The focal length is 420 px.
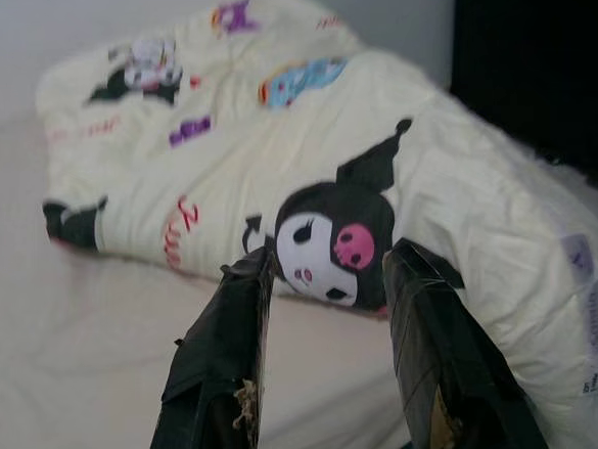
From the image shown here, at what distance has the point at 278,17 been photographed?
84.0 cm

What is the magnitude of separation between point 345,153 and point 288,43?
1.505ft

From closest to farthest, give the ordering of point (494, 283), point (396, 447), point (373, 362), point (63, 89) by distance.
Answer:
point (494, 283)
point (373, 362)
point (396, 447)
point (63, 89)

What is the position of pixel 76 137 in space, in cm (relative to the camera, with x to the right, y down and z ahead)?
(-37.9, -14.8, 68.5)

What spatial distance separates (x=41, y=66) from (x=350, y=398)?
0.90 m

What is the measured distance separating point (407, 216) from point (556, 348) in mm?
154

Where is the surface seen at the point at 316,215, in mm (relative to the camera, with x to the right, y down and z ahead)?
(16, -9, 397)

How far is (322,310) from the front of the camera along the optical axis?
427 mm

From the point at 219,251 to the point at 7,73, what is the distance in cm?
74.2

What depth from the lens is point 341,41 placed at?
78.4 cm

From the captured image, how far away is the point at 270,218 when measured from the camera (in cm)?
42.0

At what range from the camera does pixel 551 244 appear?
1.078ft

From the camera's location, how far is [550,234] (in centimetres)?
33.2

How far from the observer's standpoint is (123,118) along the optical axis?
0.70 meters

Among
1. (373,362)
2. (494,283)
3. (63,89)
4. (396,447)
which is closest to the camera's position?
(494,283)

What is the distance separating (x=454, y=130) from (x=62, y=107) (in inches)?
28.11

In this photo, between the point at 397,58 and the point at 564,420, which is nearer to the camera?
the point at 564,420

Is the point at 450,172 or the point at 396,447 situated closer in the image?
the point at 450,172

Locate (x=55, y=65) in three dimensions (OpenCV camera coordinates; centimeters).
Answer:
(-51.8, -33.7, 85.1)

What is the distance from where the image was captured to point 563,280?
32.3 centimetres

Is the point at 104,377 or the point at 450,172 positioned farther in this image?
the point at 104,377

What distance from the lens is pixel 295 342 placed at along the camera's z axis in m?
0.41

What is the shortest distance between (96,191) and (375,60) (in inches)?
15.54
